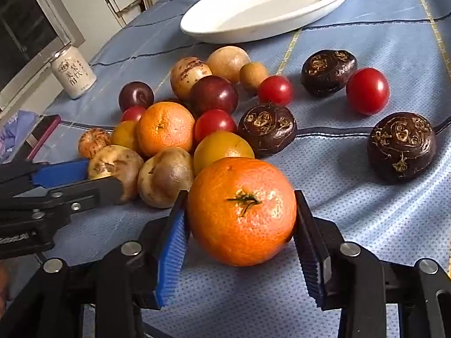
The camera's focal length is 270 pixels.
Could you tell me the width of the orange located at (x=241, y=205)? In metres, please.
Probably around 0.04 metres.
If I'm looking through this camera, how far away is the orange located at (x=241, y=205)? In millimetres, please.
Roughly 96 millimetres from the viewpoint.
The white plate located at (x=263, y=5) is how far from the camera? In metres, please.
It's 0.39 metres away.
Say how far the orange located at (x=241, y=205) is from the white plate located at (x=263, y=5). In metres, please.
Looks like 0.37 metres.
